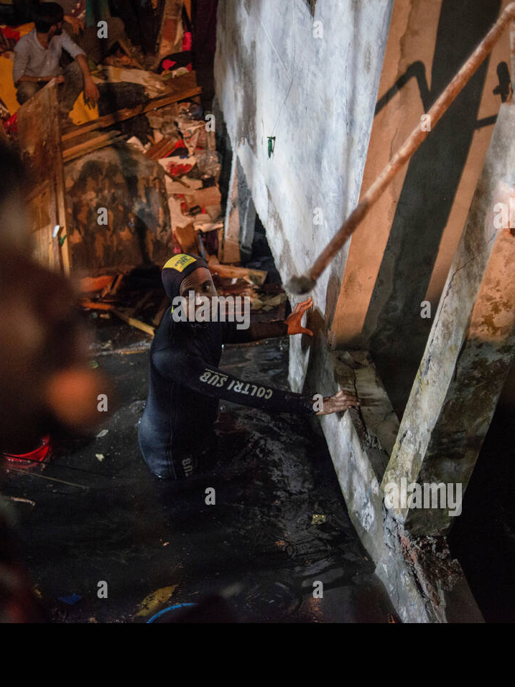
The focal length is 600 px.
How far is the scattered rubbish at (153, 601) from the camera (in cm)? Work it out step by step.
Endpoints: (134, 614), (177, 586)
Actual span ≈ 31.2 cm
Apparent span = √((177 − 134)² + (614 − 586)²) = 51 px
Depth = focal length × actual span / apparent span = 600 × 31.2 / 51 = 367.1 cm
